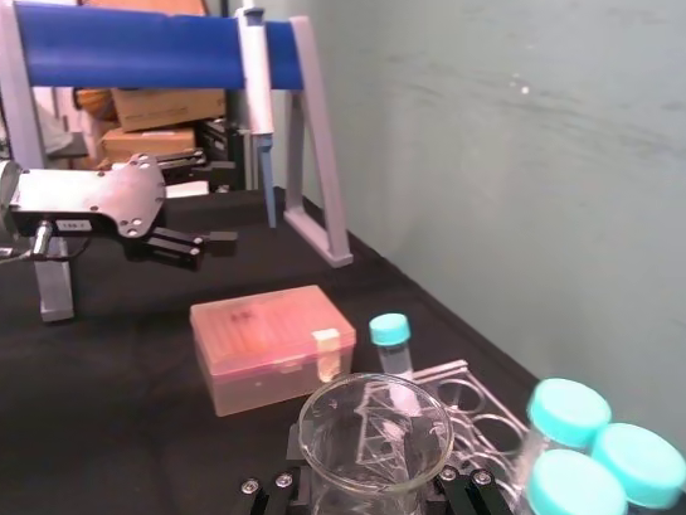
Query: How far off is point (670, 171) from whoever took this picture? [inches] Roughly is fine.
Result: 22
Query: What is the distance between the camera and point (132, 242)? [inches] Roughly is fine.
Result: 13
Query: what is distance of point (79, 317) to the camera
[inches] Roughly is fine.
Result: 19
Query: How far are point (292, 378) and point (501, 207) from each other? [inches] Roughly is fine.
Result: 21
